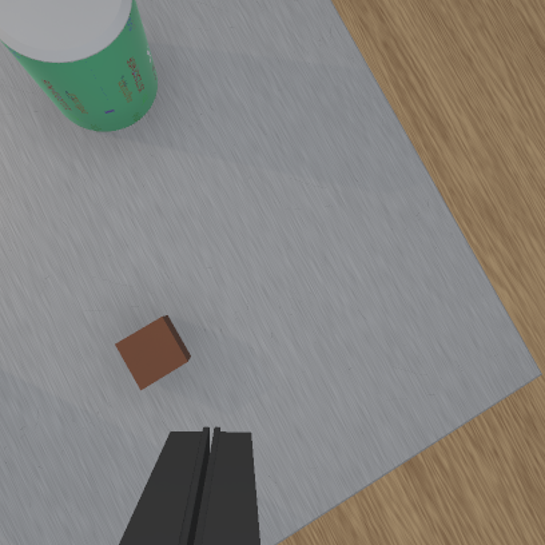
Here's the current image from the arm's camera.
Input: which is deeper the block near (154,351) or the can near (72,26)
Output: That's the block.
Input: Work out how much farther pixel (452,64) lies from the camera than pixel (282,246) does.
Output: Looks like 29.5 in.
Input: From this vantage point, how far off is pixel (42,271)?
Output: Around 13.1 in.
